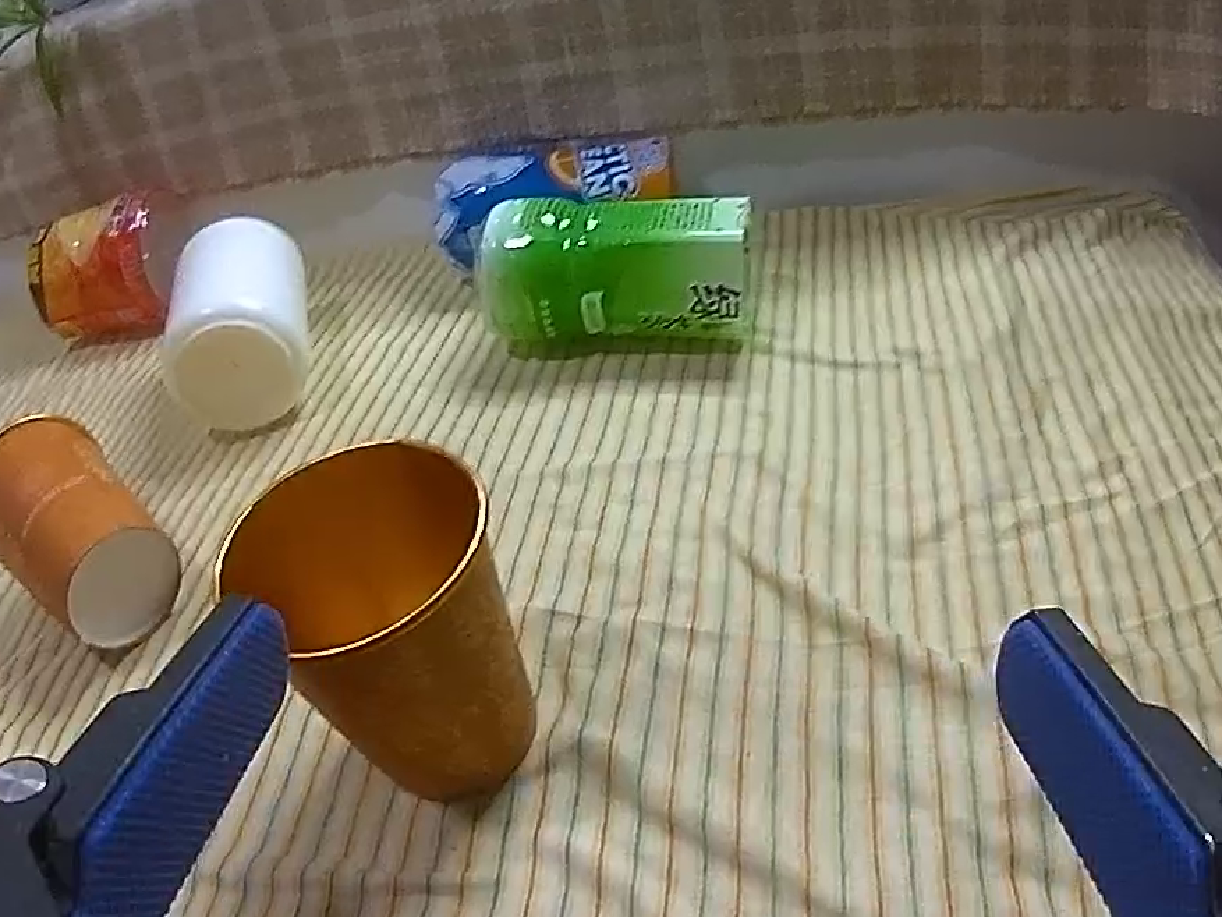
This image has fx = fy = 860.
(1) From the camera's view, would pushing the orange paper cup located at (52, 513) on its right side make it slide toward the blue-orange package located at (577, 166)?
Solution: no
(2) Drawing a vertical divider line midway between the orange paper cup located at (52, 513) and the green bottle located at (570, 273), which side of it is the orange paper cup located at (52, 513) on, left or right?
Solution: left
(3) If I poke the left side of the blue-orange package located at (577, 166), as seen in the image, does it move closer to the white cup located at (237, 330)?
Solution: no
